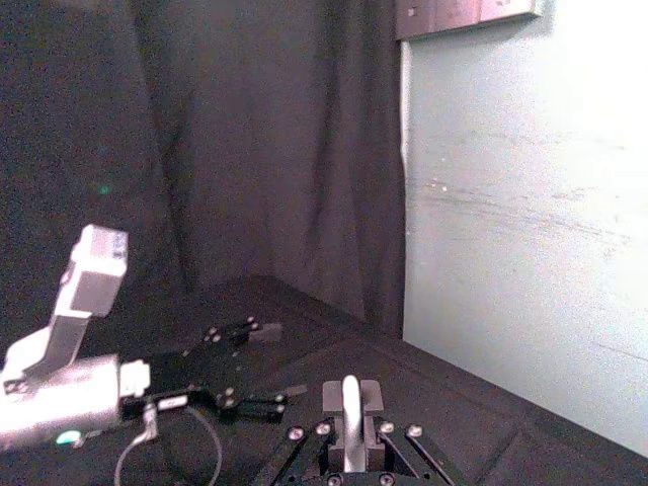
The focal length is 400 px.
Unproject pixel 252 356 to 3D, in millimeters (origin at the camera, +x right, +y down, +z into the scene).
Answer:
(-103, 165, 580)

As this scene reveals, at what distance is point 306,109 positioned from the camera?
78.9 cm

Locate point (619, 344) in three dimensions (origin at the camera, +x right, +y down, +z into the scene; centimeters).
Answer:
(48.5, 16.5, 64.8)

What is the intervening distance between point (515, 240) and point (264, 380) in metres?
0.517

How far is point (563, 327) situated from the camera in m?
0.707

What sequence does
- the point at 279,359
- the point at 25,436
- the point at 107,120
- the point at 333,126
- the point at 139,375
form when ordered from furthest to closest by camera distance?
the point at 333,126 → the point at 107,120 → the point at 279,359 → the point at 139,375 → the point at 25,436

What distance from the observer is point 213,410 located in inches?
13.14

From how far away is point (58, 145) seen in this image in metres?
0.606

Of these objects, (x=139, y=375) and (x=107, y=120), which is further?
(x=107, y=120)

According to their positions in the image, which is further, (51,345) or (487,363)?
(487,363)

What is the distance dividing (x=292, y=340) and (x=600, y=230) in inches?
20.50

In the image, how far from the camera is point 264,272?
0.882 m

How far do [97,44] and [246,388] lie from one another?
1.858 ft

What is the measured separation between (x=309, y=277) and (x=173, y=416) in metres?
0.490

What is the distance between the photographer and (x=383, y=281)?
0.923 metres

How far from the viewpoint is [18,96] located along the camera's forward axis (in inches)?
22.35

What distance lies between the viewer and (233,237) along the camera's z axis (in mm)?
821

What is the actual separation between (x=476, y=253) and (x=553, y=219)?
0.163 m

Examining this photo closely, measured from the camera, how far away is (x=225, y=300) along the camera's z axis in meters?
0.761

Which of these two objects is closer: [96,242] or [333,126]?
[96,242]

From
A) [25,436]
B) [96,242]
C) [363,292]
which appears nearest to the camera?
[96,242]

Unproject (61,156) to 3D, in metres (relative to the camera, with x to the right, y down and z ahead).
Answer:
(-0.406, -0.136, 0.612)

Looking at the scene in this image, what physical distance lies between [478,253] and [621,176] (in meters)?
0.274
